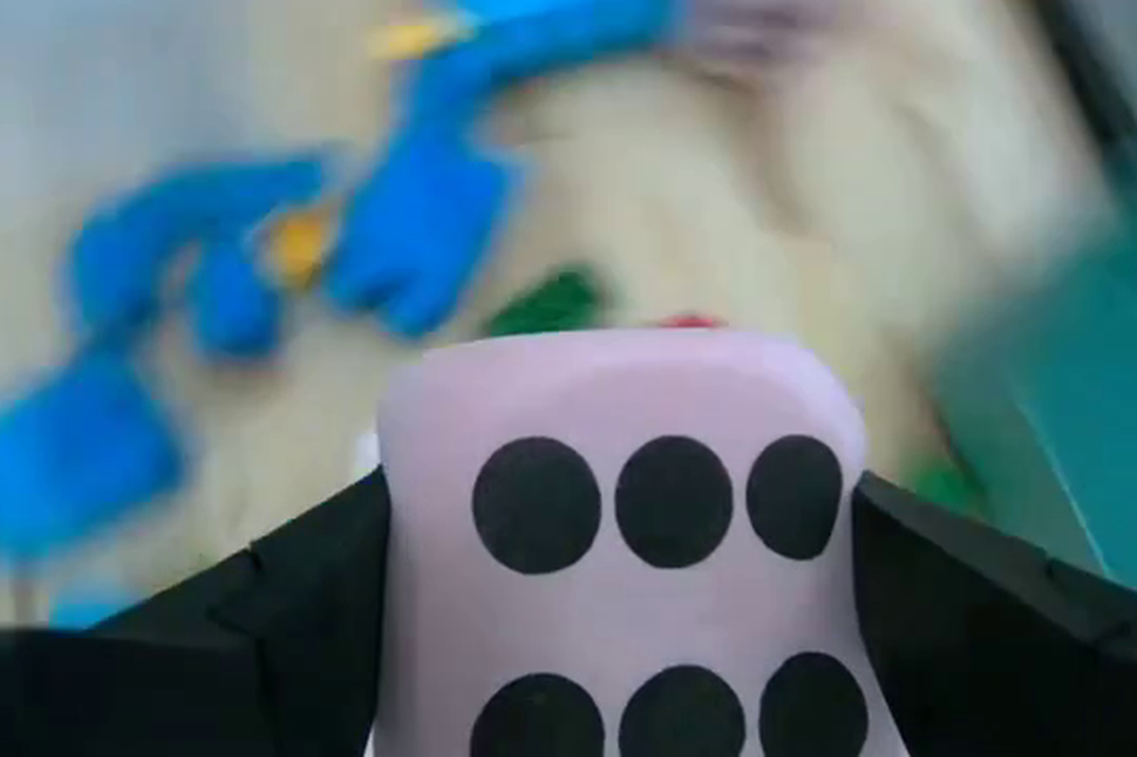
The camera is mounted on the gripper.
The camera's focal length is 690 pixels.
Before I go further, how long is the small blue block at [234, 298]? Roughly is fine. About 0.06 meters.
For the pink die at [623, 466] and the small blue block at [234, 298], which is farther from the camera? That's the small blue block.
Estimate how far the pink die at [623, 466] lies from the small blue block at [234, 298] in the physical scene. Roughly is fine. Around 0.28 meters.
